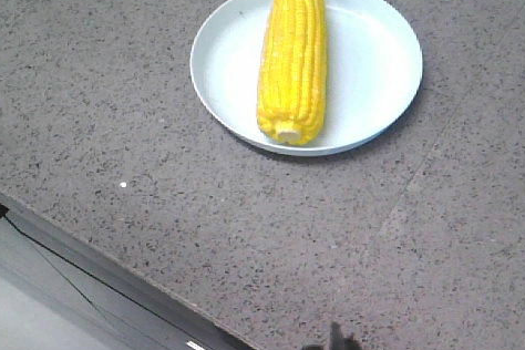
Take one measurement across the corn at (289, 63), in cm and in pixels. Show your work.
Physical span ≈ 5.0 cm
Endpoints: (260, 61), (328, 66)
Apparent span = √((328 - 260)² + (66 - 61)²) = 68 px
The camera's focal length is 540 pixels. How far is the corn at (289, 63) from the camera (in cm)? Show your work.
Distance = focal length · physical span / apparent span = 540 · 5.0 / 68 = 39.7 cm
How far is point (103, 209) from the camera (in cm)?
38.8
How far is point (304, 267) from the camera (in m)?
0.372
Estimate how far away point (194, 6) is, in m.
0.487
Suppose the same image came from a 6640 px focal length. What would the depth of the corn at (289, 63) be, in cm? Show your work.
Distance = focal length · physical span / apparent span = 6640 · 5.0 / 68 = 488.2 cm
